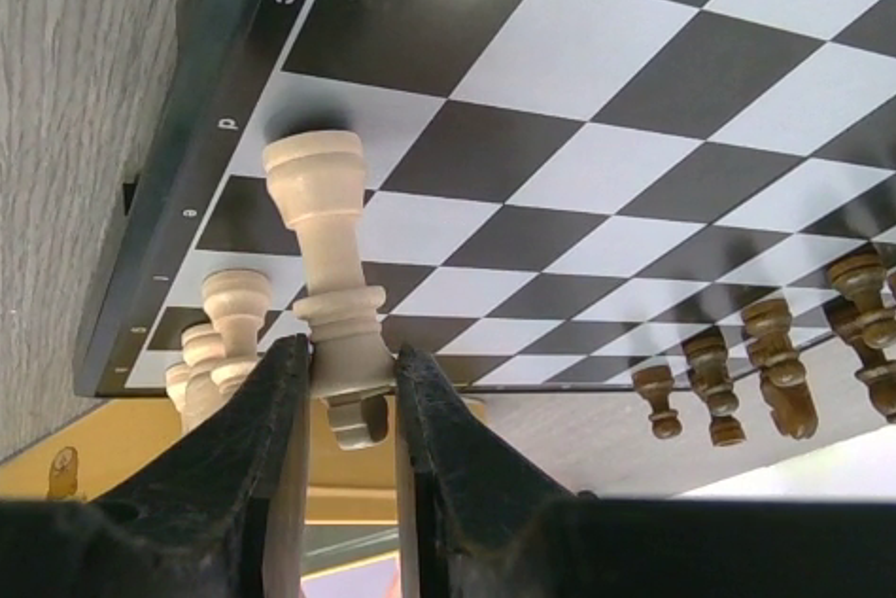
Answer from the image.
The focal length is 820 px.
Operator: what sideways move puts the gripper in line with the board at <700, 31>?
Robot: 0.061 m right.
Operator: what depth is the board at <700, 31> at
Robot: Roughly 0.141 m.
